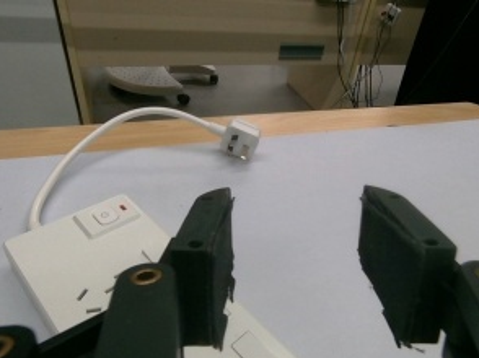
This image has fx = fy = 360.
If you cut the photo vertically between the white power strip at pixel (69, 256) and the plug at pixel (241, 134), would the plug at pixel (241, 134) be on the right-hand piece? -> yes
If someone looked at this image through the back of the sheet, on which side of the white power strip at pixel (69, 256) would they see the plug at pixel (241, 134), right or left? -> left
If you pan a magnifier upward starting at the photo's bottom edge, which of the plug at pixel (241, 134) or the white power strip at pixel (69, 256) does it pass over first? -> the white power strip
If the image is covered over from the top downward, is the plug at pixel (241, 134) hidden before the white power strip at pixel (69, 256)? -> yes
